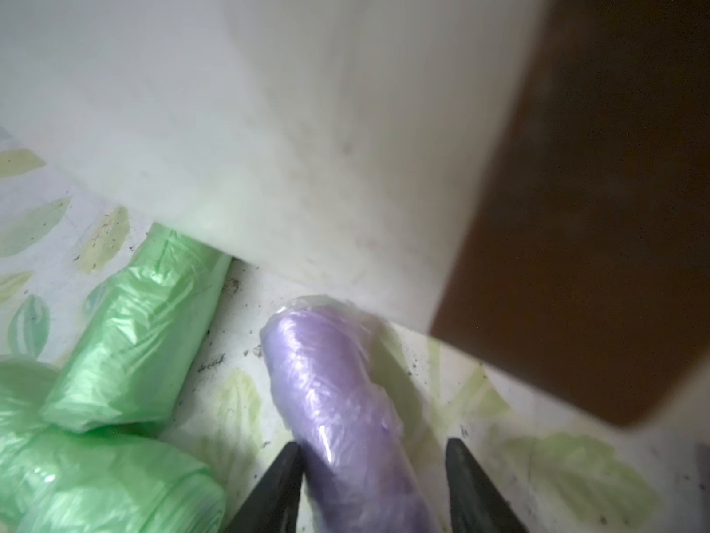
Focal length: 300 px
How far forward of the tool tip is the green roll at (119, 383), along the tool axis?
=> 1.5 centimetres.
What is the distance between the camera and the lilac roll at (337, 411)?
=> 9.4 centimetres.
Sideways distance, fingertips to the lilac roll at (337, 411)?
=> Left by 1.2 centimetres.
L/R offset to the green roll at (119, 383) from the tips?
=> Left by 9.0 centimetres.
